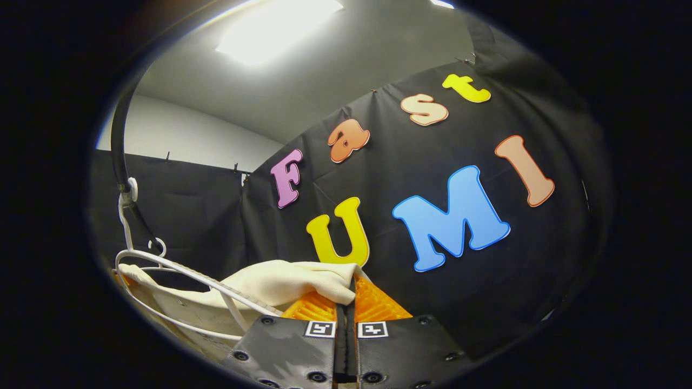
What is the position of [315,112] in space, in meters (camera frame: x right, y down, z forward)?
(-0.407, -1.248, 1.926)

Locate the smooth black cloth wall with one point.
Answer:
(530,259)

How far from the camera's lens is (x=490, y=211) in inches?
16.09

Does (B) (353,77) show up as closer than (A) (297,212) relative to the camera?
No

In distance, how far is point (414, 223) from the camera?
53.5 centimetres

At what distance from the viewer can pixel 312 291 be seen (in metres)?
0.10

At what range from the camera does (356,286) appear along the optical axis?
0.11 m

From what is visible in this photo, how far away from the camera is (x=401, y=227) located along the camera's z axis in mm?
554

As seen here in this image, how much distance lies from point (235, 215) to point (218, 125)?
1.61 metres

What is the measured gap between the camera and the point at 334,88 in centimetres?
161.5

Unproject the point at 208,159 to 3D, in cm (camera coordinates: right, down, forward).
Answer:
(-153.7, -49.7, 141.3)

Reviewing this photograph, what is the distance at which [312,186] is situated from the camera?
0.80 meters

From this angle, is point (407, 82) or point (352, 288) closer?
point (352, 288)

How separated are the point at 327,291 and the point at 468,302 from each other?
59.7 centimetres

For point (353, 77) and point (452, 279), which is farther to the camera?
point (353, 77)

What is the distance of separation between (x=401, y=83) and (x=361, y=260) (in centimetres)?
96.8

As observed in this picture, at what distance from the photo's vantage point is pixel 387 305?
0.09m

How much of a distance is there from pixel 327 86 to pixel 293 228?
1.78 m
